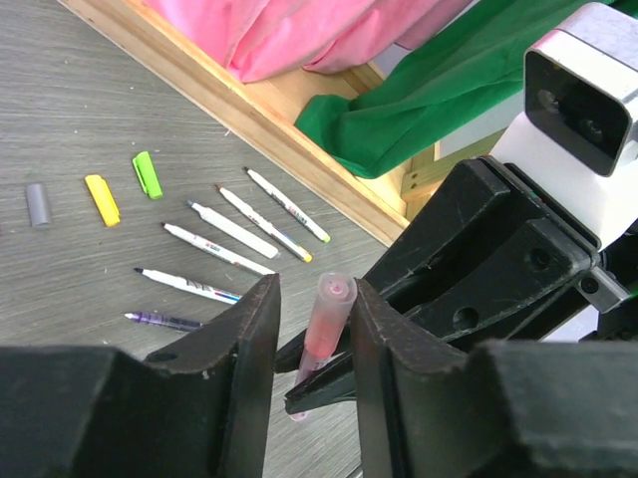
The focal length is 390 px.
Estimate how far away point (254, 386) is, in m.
0.09
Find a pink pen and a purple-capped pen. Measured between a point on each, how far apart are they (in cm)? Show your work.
Pink pen: pixel (337, 288), depth ≈ 12.3 cm
Purple-capped pen: pixel (177, 324), depth ≈ 33.0 cm
Offset in the image plane ≈ 13.7 cm
Depth offset = 33.0 − 12.3 = 20.7 cm
Straight-line distance = √(offset in the image plane² + depth offset²) = √(13.7² + 20.7²) = 24.8 cm
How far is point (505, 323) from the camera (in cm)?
15.2
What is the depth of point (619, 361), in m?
0.03
